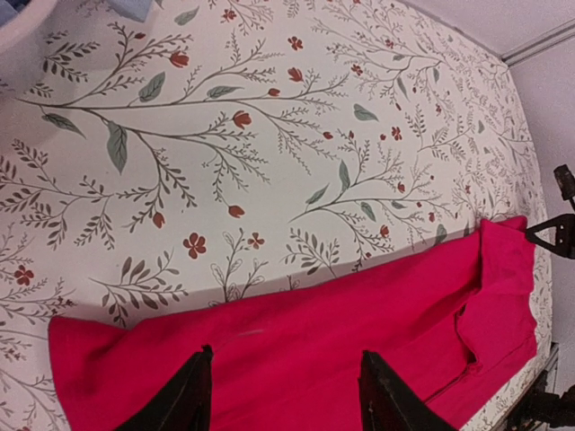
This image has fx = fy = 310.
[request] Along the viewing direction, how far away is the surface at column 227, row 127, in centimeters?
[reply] Around 23.0 cm.
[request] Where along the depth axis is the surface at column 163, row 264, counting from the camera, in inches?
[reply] Around 7.7 in.
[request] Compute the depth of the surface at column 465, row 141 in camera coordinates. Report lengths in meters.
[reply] Around 0.374 m.
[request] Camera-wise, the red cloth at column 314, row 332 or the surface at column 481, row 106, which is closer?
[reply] The red cloth at column 314, row 332.
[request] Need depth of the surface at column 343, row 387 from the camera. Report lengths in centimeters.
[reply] Around 23.5 cm.
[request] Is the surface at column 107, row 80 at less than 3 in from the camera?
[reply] No.
